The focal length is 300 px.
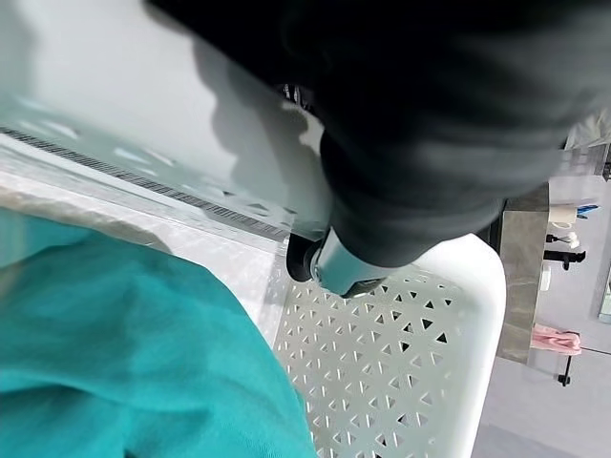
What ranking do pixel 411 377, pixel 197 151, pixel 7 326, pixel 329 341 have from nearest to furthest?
pixel 197 151, pixel 7 326, pixel 411 377, pixel 329 341

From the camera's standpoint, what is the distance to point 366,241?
0.263 feet

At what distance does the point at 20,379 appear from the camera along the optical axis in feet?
0.267

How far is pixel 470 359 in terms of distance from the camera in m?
0.158

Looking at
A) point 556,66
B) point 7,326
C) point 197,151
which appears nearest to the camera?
point 556,66

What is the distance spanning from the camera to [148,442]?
8.3 cm

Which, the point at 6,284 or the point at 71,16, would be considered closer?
the point at 71,16

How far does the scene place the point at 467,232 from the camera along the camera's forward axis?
7.0cm

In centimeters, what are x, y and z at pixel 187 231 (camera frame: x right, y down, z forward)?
(-8.0, -1.0, 19.2)

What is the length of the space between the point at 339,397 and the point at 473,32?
0.724ft

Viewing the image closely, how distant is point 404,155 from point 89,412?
103 mm

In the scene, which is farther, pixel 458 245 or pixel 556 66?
pixel 458 245

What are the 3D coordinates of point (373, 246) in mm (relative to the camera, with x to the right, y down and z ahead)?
(17, 0, 80)

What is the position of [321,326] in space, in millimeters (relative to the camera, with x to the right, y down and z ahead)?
(8, 62, 231)

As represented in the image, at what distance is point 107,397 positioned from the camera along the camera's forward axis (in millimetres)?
84

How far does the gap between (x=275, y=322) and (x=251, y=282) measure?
0.047 metres

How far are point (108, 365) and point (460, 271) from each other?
0.468 feet

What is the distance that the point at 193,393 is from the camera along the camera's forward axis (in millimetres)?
94

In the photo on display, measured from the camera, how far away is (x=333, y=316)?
224mm

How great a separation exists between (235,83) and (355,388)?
0.201 meters

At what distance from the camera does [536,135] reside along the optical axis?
4.9 cm

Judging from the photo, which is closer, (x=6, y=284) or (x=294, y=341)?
(x=6, y=284)

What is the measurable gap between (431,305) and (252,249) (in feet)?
0.432
